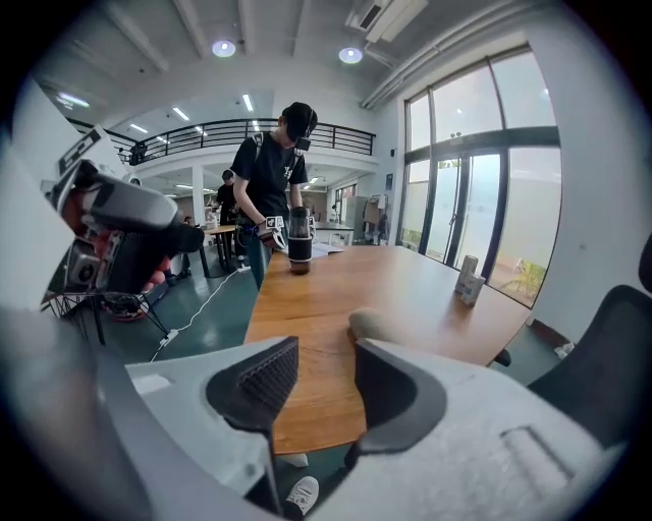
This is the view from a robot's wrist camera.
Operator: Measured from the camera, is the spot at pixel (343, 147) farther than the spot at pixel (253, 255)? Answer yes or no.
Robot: yes
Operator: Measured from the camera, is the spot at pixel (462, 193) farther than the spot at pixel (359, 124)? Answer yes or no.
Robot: no
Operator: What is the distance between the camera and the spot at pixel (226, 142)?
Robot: Relative to the camera, the spot at pixel (226, 142) sits at a depth of 3.08 meters.
